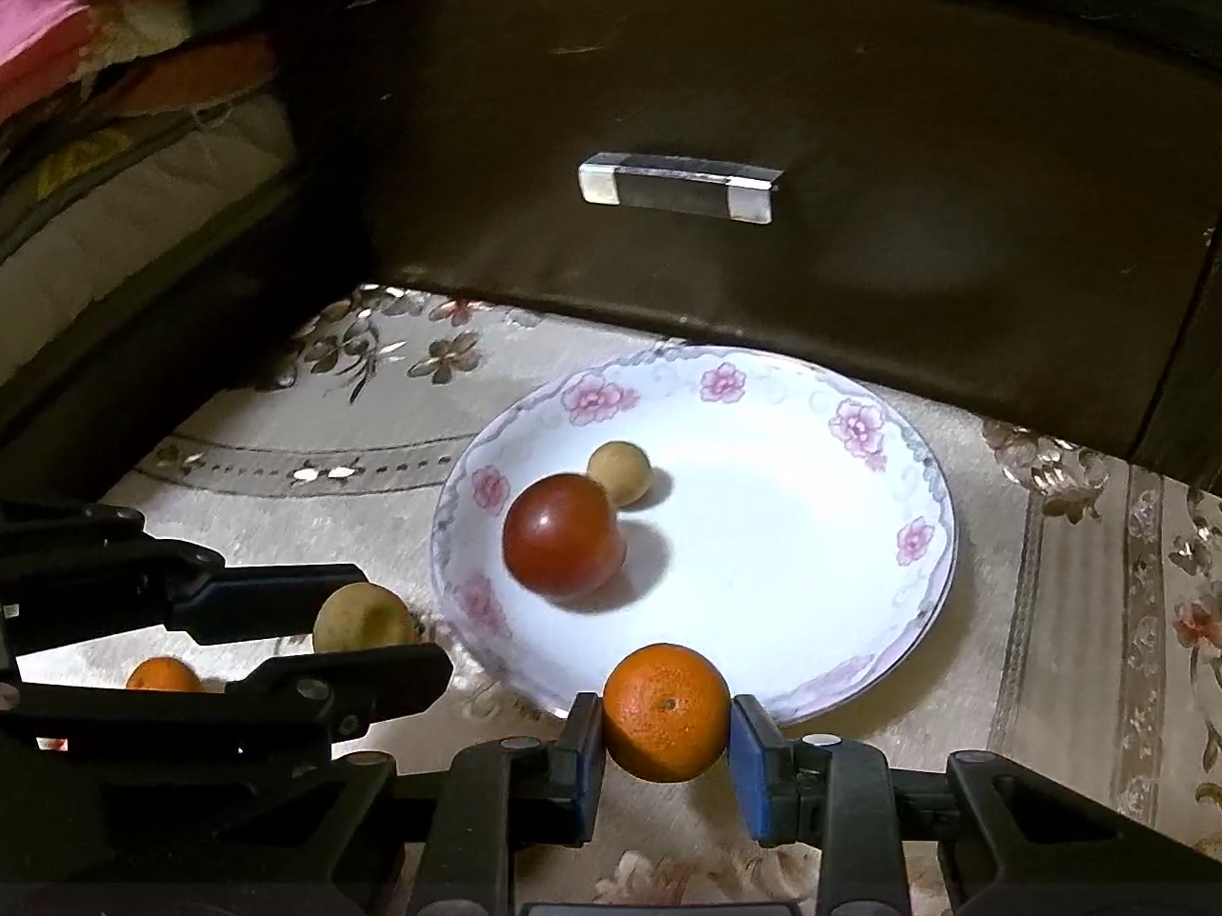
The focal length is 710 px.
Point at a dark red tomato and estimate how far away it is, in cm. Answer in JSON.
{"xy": [562, 542], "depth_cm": 22.0}
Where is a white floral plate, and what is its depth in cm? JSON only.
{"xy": [794, 528], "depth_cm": 25.6}
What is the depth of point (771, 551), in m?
0.251
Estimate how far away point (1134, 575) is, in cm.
23.6
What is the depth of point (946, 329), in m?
0.277
